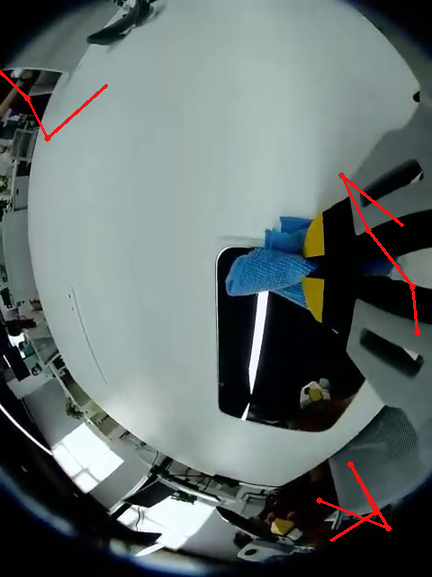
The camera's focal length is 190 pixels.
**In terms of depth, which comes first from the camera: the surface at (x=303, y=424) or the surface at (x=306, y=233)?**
the surface at (x=306, y=233)

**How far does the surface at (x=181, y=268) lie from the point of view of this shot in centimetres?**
18.1 cm

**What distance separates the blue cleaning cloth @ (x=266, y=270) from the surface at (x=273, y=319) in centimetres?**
6.1 cm

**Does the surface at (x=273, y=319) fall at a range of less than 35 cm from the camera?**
yes

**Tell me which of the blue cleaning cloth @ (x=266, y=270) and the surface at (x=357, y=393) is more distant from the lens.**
the surface at (x=357, y=393)

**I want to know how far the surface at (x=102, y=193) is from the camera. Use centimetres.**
20.8 cm

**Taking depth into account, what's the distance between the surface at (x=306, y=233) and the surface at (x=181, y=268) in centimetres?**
11.9 cm

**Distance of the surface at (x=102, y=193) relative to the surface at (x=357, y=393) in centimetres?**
39.8 cm

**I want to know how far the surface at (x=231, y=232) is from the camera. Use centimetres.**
14.9 cm

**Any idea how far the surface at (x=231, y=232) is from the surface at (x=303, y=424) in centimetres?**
24.4 cm

